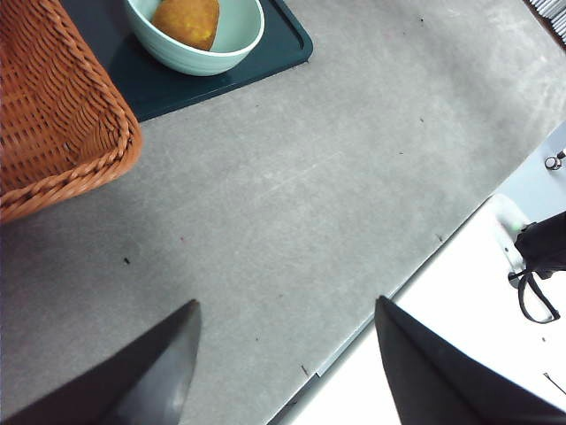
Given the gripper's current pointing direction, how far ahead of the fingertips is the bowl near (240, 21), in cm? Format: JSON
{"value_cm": 31.9}
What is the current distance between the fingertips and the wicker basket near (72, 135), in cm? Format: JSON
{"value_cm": 24.2}
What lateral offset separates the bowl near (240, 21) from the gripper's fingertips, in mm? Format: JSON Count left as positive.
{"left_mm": 48}
